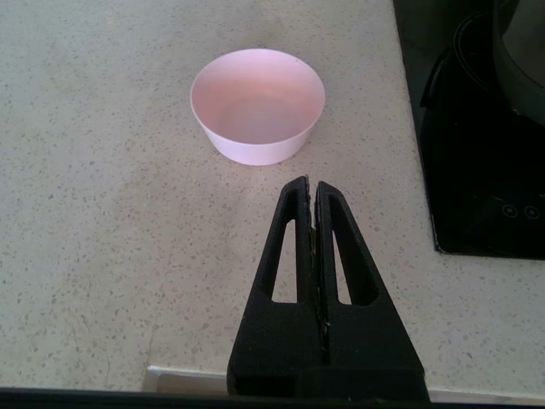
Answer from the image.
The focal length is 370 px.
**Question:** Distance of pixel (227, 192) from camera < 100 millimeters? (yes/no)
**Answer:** no

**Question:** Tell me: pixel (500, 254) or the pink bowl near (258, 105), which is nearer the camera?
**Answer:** Pixel (500, 254) is closer to the camera.

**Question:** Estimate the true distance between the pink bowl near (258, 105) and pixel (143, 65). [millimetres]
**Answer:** Approximately 156 millimeters.

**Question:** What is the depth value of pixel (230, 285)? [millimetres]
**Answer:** Roughly 296 millimeters.

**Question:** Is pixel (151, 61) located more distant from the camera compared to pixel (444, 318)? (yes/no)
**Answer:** yes

